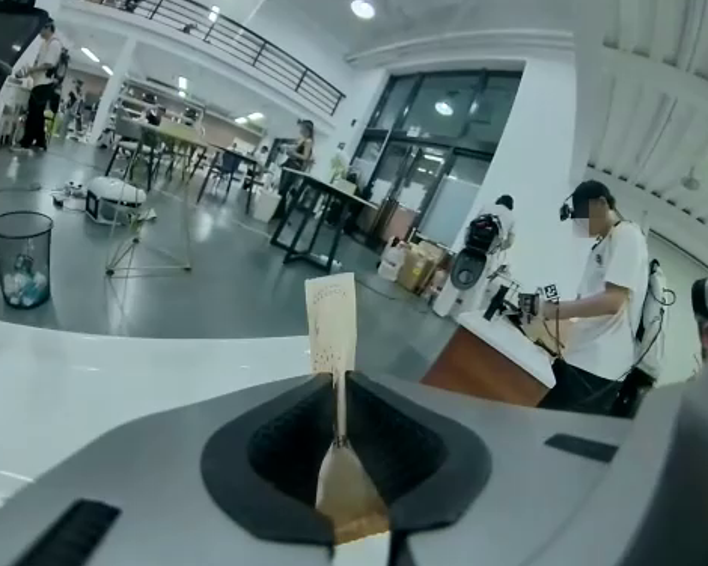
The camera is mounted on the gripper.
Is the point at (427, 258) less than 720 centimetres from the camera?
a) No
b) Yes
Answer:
b)
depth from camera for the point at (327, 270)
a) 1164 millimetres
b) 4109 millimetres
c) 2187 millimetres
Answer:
c)
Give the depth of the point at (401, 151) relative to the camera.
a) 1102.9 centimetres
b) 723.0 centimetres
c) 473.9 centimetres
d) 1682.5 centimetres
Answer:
c)
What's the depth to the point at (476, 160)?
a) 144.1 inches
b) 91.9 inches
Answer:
a)
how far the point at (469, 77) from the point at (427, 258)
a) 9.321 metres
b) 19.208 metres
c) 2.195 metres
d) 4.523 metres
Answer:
d)
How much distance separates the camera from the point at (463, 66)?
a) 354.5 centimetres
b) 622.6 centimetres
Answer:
a)
